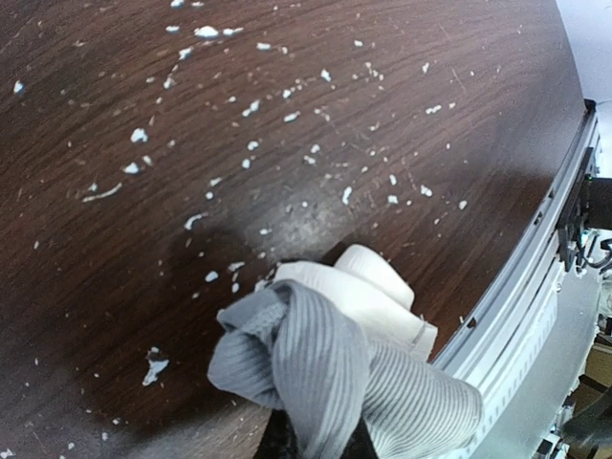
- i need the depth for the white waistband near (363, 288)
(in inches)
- 4.3 in
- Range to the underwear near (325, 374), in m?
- 0.064 m
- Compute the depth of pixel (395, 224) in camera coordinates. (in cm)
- 13.5 cm
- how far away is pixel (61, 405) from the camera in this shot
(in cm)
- 7.2 cm
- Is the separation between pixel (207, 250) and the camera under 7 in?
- yes
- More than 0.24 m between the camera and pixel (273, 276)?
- no
